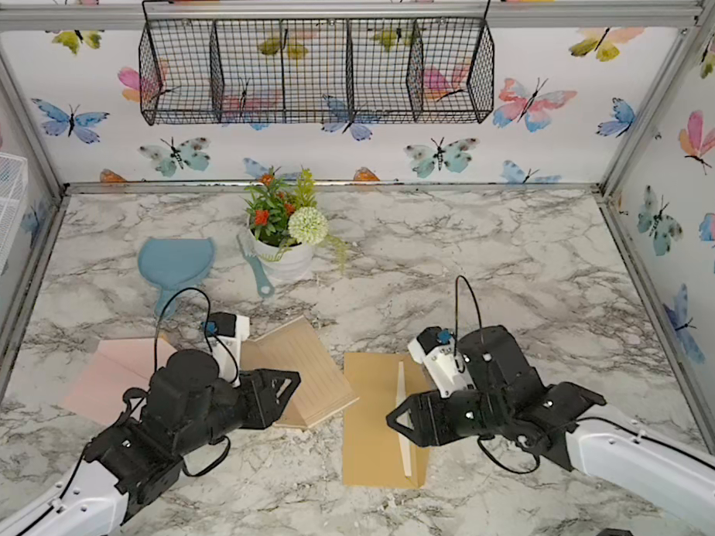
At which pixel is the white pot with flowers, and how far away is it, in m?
(285, 223), 0.973 m
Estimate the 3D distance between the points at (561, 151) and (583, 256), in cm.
22.4
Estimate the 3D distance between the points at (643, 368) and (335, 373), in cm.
51.6
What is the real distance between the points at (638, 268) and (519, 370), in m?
0.664
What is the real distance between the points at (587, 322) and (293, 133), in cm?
65.4
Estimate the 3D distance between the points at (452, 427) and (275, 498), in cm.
28.7
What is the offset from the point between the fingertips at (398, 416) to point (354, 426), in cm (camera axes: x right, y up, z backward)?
-5.7, -3.9, -8.0
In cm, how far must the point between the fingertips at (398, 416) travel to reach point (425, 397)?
10.9
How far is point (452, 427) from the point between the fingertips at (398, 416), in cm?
10.9
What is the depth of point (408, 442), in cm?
89.0
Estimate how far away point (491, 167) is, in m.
1.240
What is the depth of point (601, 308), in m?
1.047
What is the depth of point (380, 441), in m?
0.894
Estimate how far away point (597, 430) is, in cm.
57.0
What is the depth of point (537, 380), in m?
0.667
